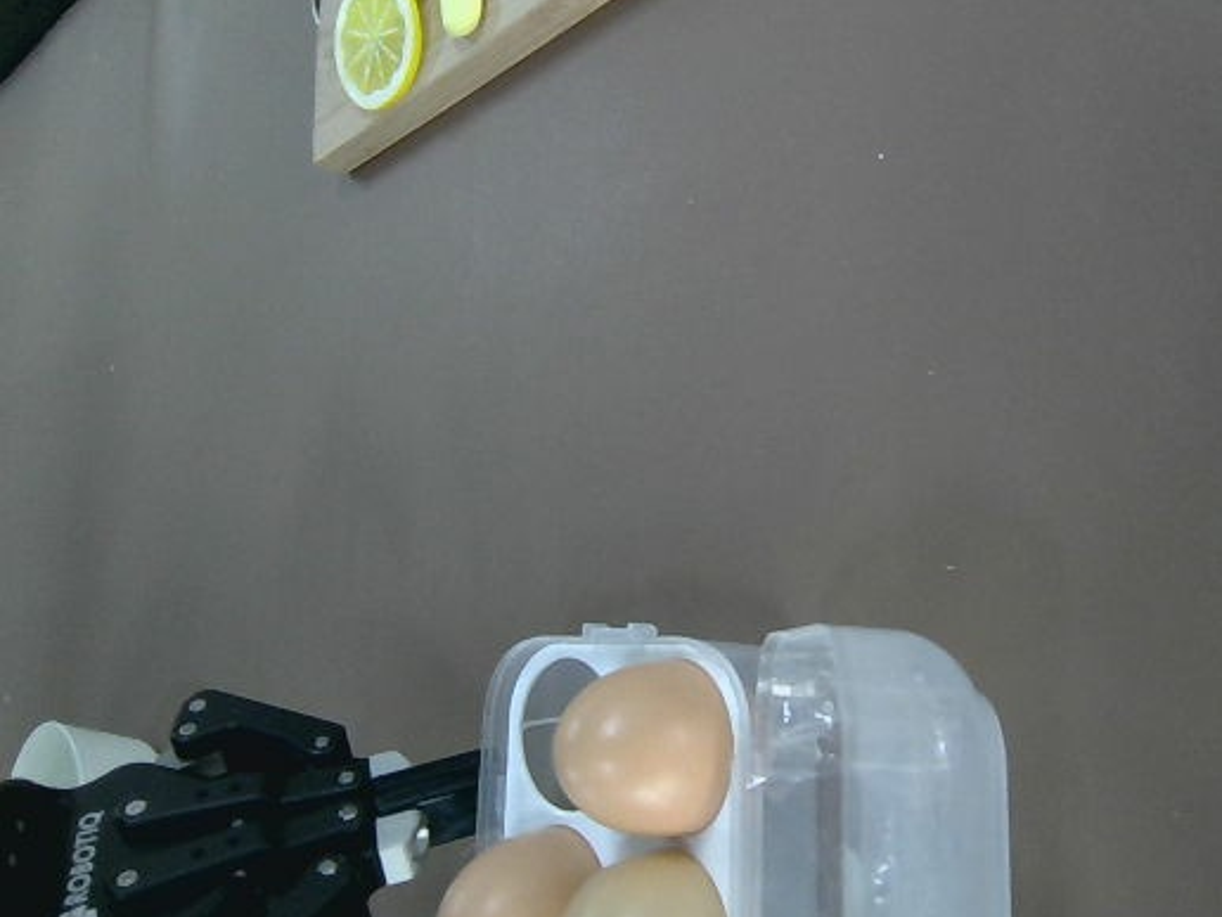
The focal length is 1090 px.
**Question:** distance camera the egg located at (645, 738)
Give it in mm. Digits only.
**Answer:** 259

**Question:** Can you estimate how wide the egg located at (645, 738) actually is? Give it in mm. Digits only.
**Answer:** 43

